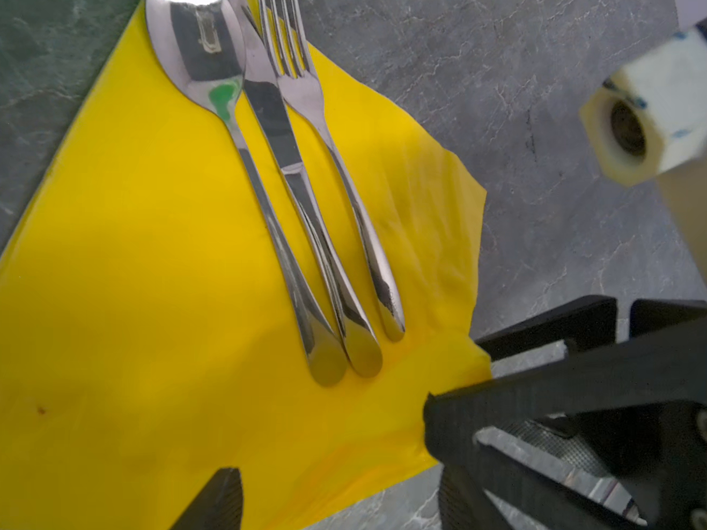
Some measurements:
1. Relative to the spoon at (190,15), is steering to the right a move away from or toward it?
Away from.
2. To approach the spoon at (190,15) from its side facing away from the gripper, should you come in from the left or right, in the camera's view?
Left.
